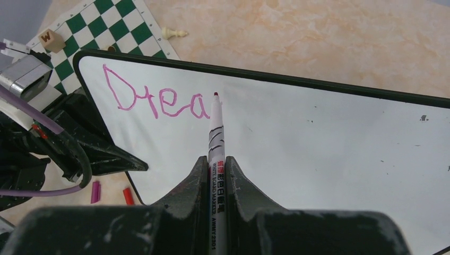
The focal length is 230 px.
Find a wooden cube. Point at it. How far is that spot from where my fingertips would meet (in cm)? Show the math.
Where the fingertips would meet: pixel (219, 160), depth ≈ 14.9 cm
Wooden cube: pixel (51, 37), depth ≈ 46.1 cm
Ahead = object depth − fingertip depth = 46.1 − 14.9 = 31.2 cm
Right of the fingertips ≈ -35.0 cm
Down from the fingertips ≈ -20.7 cm
Straight-line distance = √(ahead² + right² + down²) = √(31.2² + (-35.0)² + (-20.7)²) = 51.3 cm
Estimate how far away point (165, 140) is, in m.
0.261
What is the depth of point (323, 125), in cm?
19.4
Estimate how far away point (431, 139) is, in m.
0.179
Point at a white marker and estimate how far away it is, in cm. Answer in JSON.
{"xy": [216, 133], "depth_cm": 14.2}
